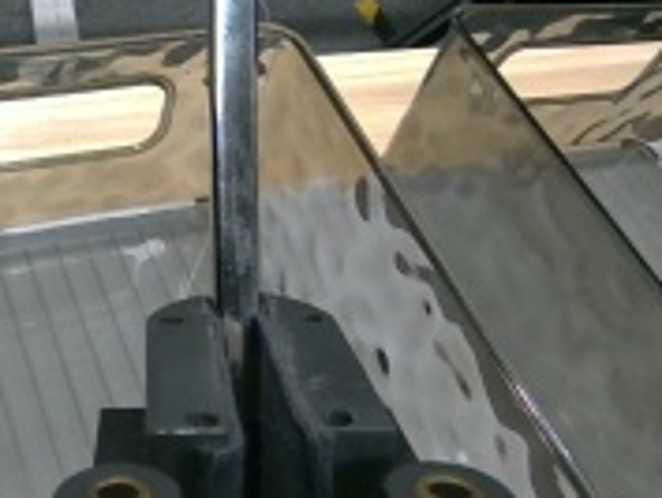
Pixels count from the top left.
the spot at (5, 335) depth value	23.8 centimetres
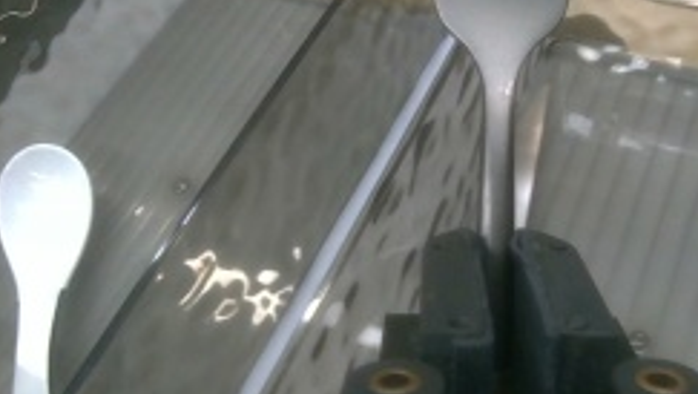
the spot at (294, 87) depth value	20.5 centimetres
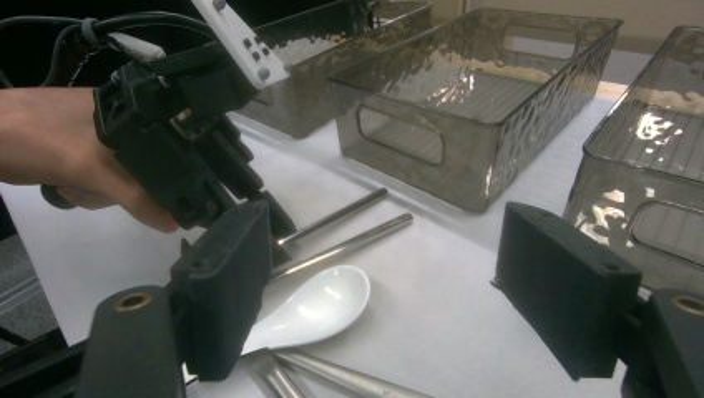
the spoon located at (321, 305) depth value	22.2 centimetres
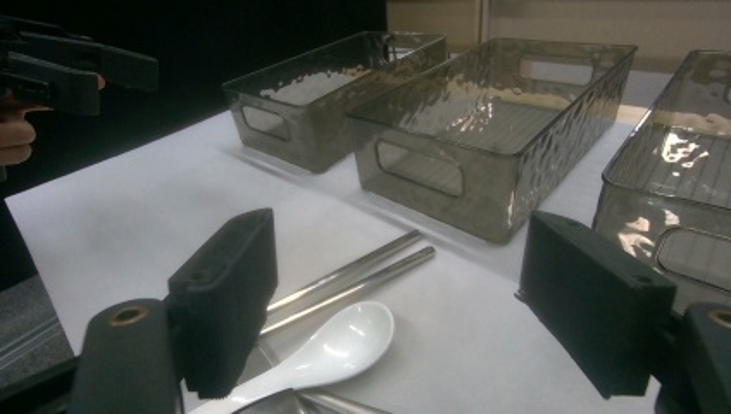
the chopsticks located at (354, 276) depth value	27.2 centimetres
